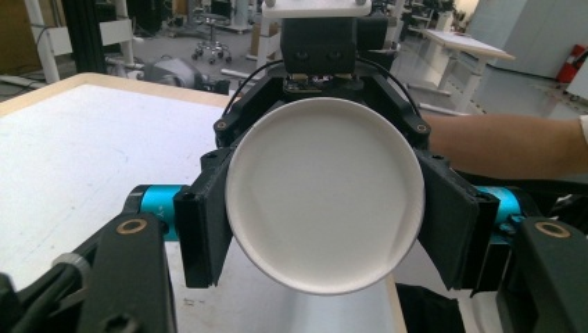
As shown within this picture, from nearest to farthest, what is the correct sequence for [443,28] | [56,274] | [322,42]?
[56,274]
[322,42]
[443,28]

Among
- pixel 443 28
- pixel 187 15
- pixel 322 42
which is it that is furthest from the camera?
pixel 187 15

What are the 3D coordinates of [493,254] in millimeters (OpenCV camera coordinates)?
(51, 22, 76)

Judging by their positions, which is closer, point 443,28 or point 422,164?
point 422,164

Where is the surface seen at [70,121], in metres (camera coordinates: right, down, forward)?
(-0.319, -0.065, 0.426)

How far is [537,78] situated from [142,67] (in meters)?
5.704

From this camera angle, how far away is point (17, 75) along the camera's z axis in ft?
6.294

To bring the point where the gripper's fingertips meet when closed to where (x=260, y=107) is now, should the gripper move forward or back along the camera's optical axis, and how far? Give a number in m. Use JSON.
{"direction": "forward", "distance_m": 0.070}

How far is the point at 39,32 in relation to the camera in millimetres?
1681

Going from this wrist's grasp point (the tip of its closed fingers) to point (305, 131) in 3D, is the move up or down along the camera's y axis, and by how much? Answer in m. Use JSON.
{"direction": "up", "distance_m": 0.019}

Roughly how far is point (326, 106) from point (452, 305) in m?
0.391

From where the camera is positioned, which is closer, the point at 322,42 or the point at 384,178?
the point at 384,178

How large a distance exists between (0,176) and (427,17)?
4.211 m

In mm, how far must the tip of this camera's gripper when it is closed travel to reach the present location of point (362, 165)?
24

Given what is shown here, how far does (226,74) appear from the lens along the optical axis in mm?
2877

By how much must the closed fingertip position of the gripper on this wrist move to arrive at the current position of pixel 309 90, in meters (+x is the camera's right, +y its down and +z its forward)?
(0.000, -0.052, 0.064)

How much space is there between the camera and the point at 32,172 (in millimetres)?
322

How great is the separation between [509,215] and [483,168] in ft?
0.955

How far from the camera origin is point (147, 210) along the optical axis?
80 mm

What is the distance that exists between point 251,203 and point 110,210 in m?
0.265

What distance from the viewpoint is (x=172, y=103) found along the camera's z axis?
21.15 inches

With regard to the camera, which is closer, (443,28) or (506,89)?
(443,28)

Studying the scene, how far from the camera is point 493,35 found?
4414mm

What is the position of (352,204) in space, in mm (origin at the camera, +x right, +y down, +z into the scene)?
(18, 12, 92)

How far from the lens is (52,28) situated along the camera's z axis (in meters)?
1.704

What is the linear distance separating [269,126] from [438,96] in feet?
11.833

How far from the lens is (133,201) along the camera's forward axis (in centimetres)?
8.2
